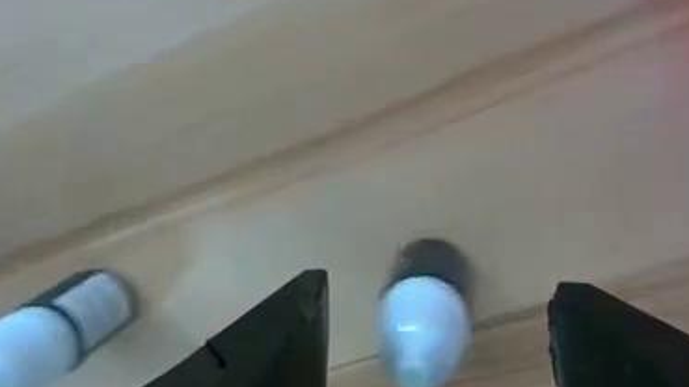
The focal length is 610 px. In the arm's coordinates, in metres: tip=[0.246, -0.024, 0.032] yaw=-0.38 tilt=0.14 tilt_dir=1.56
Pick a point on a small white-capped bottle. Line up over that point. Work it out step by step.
Small white-capped bottle: pixel (36, 345)
Where the gripper would land: (445, 285)
Gap right in the image: about -0.085 m
Gap up in the image: about -0.016 m
Image right, in the arm's axes = (cos(yaw), sin(yaw)) = (cos(-0.38), sin(-0.38)) = (0.929, -0.371)
Image up, in the arm's axes = (-sin(yaw), cos(yaw)) = (0.371, 0.929)
Move = gap right * image right + gap up * image up = -0.085 * (0.929, -0.371) + (-0.016) * (0.371, 0.929) = (-0.085, 0.017) m
Goal = tip + move = (0.246, -0.024) + (-0.085, 0.017) = (0.161, -0.007) m
Distance to move = sqrt((-0.085)^2 + 0.017^2) = 0.087 m
Already lined up (within 0.02 m)? 0.087 >= 0.02, so no
